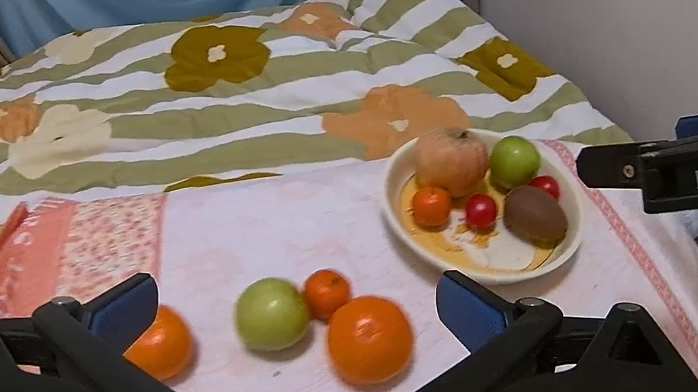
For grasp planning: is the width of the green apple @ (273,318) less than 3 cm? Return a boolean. false
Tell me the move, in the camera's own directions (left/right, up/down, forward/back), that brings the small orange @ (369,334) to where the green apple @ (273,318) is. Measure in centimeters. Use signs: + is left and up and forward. (+6.4, +0.5, +2.1)
